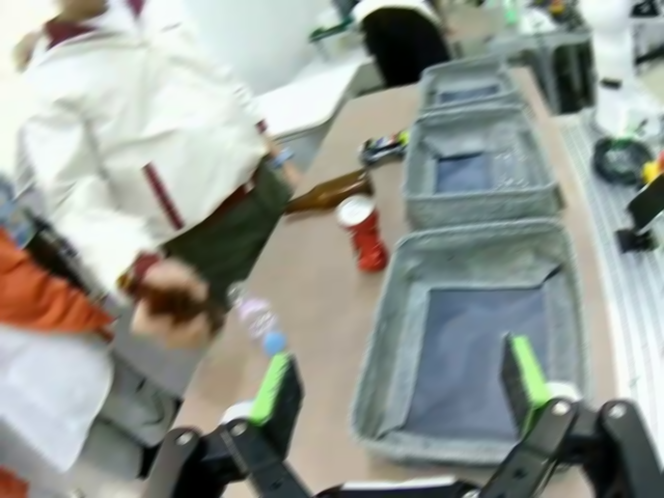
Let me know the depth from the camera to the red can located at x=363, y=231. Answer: That's 51.8 centimetres.
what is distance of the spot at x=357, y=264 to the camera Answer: 60.9 centimetres.
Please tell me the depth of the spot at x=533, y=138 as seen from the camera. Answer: Maybe 53.2 centimetres.
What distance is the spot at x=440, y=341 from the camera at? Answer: The depth is 44.0 centimetres.
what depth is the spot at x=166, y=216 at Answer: The depth is 64.9 centimetres.
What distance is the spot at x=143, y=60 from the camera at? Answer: Close to 57.2 centimetres.
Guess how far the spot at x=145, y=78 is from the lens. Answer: That's 58.0 centimetres.
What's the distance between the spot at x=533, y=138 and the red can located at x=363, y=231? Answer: ~32.5 centimetres
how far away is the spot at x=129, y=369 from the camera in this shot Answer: 88.9 centimetres or so.
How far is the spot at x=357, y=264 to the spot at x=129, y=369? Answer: Roughly 72.1 centimetres.
